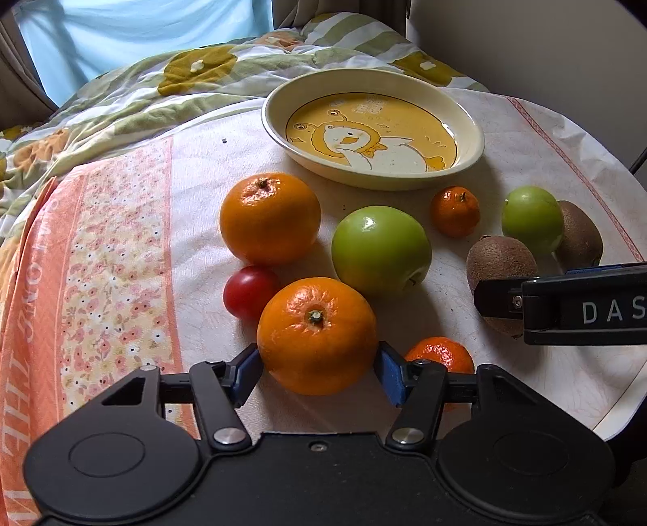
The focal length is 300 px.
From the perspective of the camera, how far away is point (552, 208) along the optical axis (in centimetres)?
16.3

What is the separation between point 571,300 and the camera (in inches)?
2.90

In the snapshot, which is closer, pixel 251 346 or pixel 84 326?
pixel 251 346

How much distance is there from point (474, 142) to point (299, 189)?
0.170 meters

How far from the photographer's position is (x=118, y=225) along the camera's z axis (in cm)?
21.7

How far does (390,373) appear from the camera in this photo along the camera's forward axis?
111 mm

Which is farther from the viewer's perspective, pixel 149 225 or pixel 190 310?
pixel 149 225

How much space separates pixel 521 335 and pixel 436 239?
91mm

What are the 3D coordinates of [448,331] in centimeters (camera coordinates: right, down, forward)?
(7.9, 3.1, 17.2)

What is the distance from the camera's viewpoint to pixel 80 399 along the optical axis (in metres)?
0.146

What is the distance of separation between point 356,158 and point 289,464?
0.771 feet

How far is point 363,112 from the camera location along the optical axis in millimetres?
277

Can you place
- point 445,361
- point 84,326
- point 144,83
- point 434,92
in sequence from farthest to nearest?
1. point 144,83
2. point 434,92
3. point 84,326
4. point 445,361

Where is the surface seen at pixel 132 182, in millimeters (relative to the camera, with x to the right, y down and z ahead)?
(-185, -97, 245)

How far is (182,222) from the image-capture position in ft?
0.705

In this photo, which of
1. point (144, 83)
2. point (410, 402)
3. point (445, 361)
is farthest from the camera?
point (144, 83)

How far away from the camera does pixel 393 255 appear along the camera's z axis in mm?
149

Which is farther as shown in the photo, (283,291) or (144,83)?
(144,83)

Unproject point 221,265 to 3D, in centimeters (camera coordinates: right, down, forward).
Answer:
(-6.6, -1.0, 19.6)

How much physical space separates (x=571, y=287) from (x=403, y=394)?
2.71 inches

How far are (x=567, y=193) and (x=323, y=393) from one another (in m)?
0.330

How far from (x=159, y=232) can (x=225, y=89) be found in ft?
2.123

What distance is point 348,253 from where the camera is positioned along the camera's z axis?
0.504 ft
